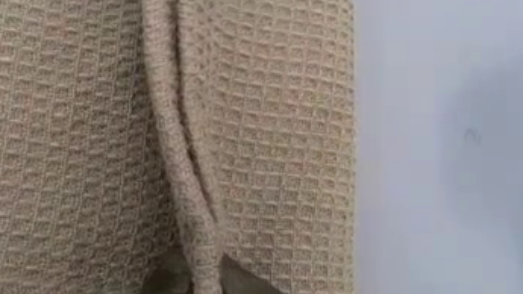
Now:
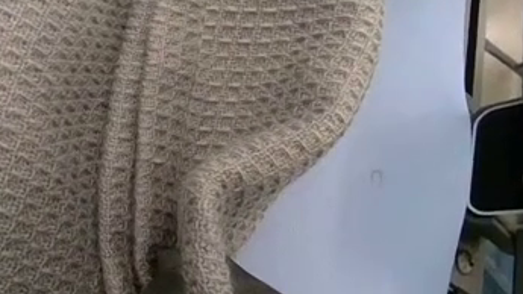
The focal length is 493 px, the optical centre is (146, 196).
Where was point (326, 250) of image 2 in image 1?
[442, 216]
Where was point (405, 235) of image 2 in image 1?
[509, 183]
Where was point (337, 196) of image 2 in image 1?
[441, 163]
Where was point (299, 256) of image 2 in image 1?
[420, 227]
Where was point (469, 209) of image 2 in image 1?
out of view
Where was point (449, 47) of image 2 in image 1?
out of view
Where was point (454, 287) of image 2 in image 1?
out of view
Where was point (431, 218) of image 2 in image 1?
out of view
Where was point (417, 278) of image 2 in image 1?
out of view
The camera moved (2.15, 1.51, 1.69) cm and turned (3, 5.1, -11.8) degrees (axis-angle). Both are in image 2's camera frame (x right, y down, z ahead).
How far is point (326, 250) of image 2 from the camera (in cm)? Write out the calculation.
In image 1: (442, 216)
Lens distortion: small
Corrected for the turn = (442, 216) rotated by (-3, -5.1, 11.8) degrees = (375, 294)
Parallax in x = 375 - 326 = 49 px
Pixels from centre = 375 - 146 = 229 px
Depth = (focal length * move right - pixels from centre * move ahead) / parallax = (493 * 2.15 - 229 * 1.69) / 49 = (1059.95 - 387.01) / 49 = 672.94 / 49 = 13.7 cm
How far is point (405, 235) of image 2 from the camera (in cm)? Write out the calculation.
In image 1: (509, 183)
Lens distortion: too large to triangulate
Depth by eye ~ 15.0 cm
